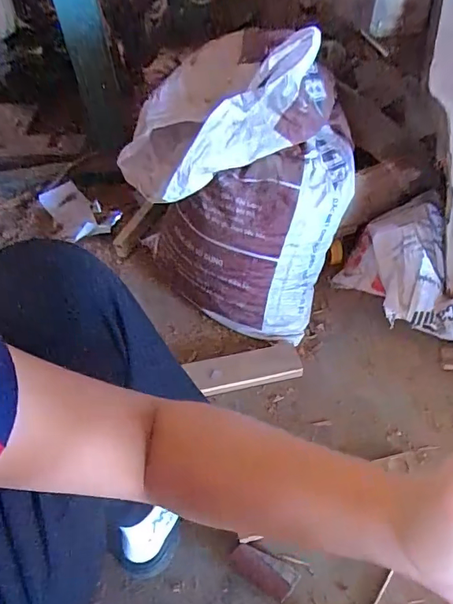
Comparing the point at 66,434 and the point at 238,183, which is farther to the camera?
the point at 238,183

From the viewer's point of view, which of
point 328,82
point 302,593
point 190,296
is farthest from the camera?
point 190,296

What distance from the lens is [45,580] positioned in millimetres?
388

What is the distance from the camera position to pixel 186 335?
3.152 feet

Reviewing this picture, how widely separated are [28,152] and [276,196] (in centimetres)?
80.4

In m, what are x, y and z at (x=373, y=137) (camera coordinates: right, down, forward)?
(0.320, -0.335, 0.996)

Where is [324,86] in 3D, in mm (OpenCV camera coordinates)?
(174, -355, 825)

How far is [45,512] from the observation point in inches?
15.51

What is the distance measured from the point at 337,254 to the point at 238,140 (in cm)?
36.9

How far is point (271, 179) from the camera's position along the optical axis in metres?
0.782

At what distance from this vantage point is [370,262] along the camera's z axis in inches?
37.70

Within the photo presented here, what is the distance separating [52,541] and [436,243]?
836 mm

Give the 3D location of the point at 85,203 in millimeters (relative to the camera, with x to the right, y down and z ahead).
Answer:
(-331, -219, 1168)

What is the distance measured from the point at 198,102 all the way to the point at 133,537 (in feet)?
2.342

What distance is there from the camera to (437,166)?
0.895 metres

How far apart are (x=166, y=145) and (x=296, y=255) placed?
295 mm

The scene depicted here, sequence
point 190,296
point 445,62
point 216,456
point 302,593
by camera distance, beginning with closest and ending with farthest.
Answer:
1. point 216,456
2. point 302,593
3. point 445,62
4. point 190,296

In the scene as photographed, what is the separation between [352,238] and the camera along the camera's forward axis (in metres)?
1.023

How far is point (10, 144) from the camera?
4.284ft

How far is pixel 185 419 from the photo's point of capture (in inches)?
11.88

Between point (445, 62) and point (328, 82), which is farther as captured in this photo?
point (328, 82)

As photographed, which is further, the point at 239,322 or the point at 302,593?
the point at 239,322

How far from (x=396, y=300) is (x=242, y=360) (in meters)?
0.327
